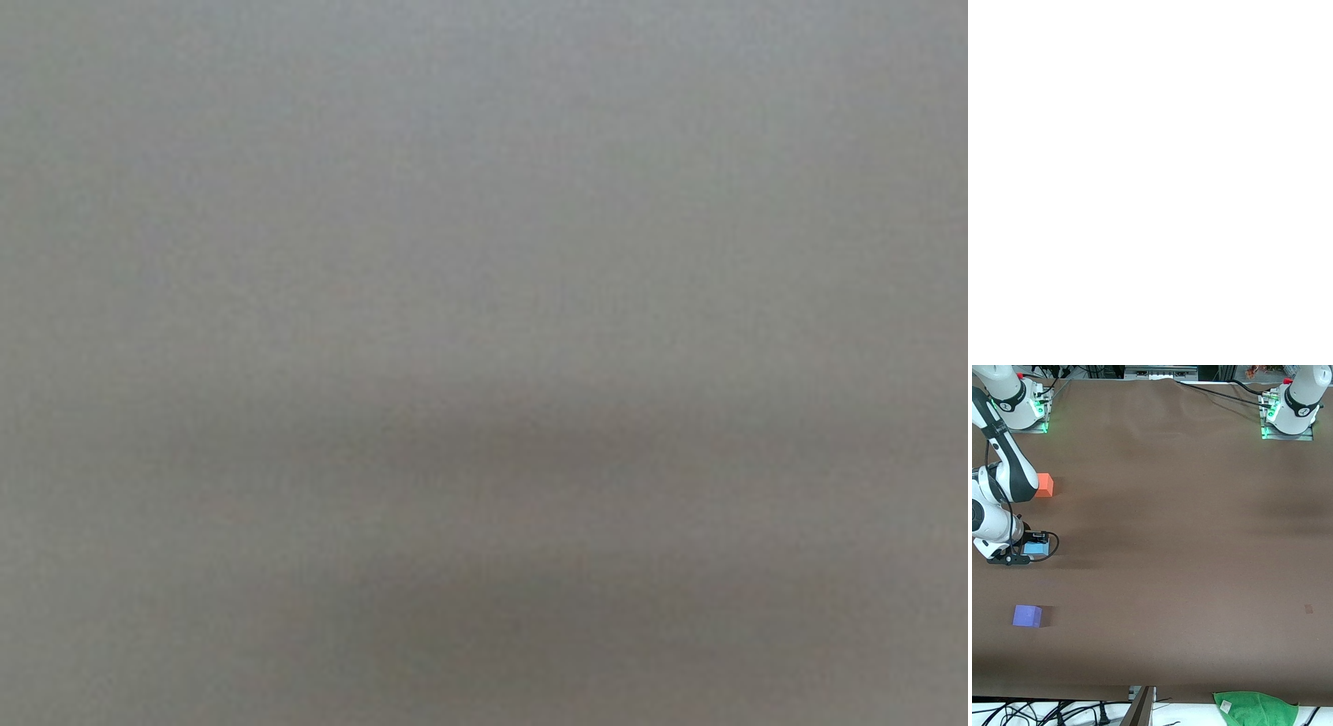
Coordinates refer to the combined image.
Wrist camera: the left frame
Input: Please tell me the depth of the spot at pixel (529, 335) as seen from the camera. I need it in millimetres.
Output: 605
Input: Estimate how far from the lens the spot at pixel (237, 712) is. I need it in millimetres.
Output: 652
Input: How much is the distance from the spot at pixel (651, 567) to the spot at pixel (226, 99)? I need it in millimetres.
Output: 260
